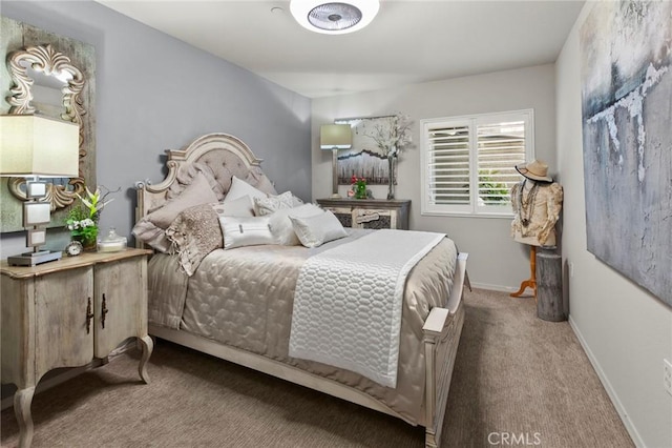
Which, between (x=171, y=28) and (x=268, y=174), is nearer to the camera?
(x=171, y=28)

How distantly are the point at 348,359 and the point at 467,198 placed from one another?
3.22 meters

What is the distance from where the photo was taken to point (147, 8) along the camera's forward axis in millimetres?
2678

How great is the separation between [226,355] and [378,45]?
2959 millimetres

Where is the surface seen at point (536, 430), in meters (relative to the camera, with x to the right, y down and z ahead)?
(1.02, 1.05, 1.79)

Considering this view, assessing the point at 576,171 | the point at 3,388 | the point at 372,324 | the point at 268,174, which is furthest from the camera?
the point at 268,174

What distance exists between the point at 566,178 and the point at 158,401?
369 cm

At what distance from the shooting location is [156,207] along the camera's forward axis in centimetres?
287

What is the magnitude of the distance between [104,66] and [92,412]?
2.34 metres

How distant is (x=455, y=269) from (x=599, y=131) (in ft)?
4.14

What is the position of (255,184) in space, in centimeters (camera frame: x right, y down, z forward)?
(-87, -43, 381)

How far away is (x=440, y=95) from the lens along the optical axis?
4441 mm

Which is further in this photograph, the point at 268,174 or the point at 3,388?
the point at 268,174

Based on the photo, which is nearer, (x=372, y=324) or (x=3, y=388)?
(x=372, y=324)

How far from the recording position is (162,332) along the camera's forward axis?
2652 millimetres

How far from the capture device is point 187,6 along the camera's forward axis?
2646 millimetres

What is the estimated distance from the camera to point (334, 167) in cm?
507

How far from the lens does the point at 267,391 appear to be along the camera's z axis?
7.14 feet

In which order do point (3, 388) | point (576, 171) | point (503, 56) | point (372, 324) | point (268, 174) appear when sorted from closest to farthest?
point (372, 324)
point (3, 388)
point (576, 171)
point (503, 56)
point (268, 174)

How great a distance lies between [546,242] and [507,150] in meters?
1.22

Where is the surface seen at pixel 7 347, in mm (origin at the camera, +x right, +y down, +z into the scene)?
(-1610, 605, 1730)

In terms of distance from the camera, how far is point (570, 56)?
3.06m

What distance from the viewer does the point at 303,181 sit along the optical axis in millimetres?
5164
